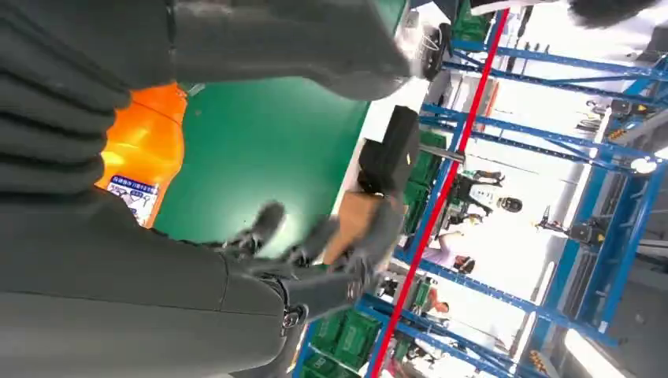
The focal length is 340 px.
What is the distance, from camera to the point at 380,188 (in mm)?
1044

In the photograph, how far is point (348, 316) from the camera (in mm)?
2668

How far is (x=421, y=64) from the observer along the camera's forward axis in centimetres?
118.9

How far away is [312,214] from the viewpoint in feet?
2.573

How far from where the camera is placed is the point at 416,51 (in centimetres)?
104.7
